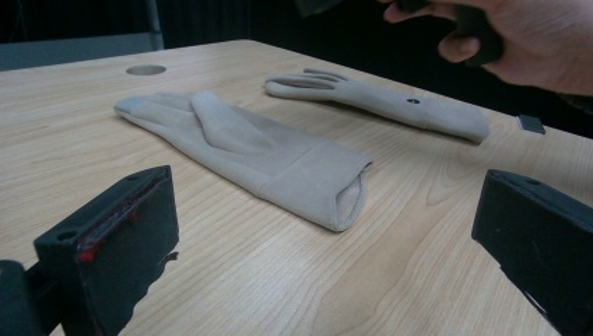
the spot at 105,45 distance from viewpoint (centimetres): 105.9
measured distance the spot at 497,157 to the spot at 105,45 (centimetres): 123.5
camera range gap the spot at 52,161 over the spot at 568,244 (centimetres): 15.9
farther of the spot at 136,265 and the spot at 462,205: spot at 462,205
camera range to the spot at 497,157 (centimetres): 27.5
